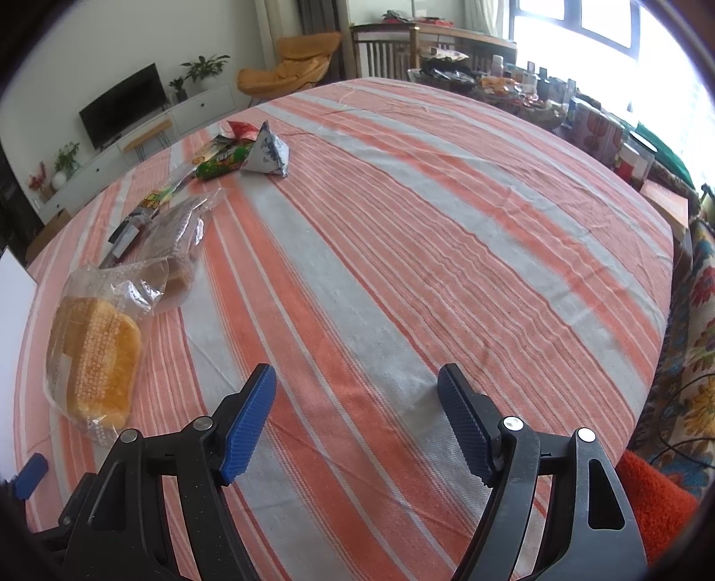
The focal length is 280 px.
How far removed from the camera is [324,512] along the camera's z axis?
8.9 cm

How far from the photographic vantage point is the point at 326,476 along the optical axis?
0.099 metres

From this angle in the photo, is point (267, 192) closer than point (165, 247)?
No

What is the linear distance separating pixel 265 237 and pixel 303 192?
0.056 meters

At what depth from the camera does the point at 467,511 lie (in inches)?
3.22

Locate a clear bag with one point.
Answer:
[94, 353]

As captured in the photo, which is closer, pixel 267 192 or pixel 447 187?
pixel 447 187

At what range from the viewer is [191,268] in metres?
0.174

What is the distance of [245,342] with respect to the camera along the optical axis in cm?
14.0

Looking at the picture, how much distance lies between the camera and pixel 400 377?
0.400 ft

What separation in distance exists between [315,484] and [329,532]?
0.077 feet

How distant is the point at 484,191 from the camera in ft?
0.650

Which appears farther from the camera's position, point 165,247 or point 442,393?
point 165,247

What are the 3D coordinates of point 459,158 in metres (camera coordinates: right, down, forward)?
(0.104, -0.136, 0.234)

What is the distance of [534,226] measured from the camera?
6.76 inches

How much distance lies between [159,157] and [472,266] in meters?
0.544

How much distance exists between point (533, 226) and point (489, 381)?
5.13 inches

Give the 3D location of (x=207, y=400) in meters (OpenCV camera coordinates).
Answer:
(-0.076, 0.055, 0.121)

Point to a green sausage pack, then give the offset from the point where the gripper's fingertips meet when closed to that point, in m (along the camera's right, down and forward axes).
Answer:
(221, 163), offset (-0.144, -0.179, 0.119)
